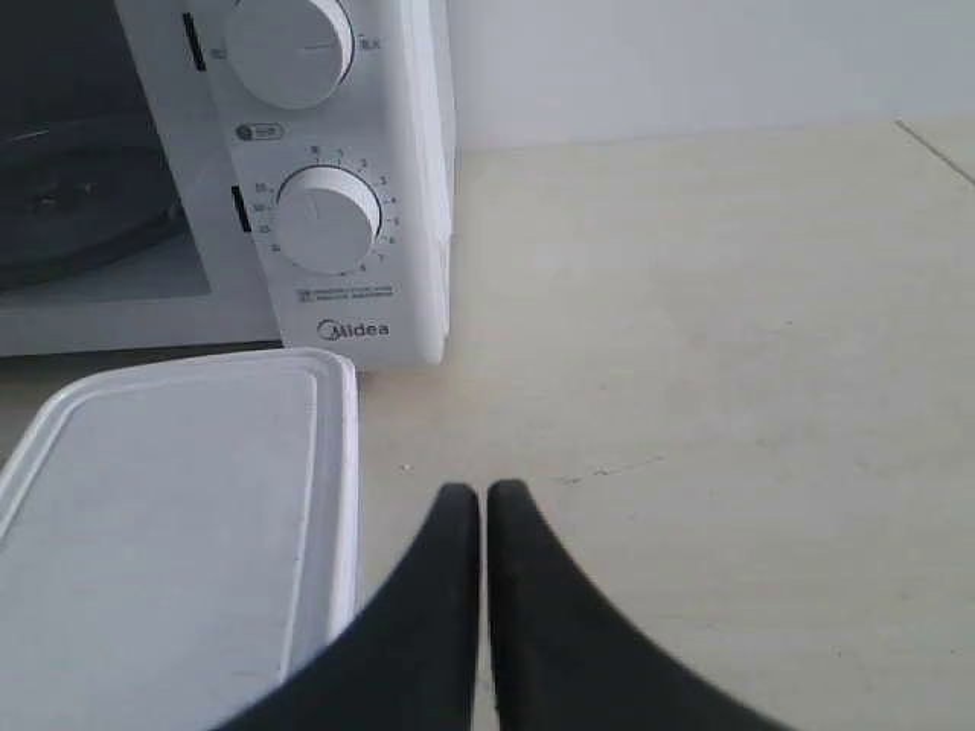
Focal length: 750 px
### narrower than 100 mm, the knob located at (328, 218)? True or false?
True.

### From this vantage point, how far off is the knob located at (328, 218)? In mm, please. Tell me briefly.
It's roughly 325 mm from the lens.

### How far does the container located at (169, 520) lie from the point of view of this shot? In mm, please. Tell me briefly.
I'd say 272 mm.

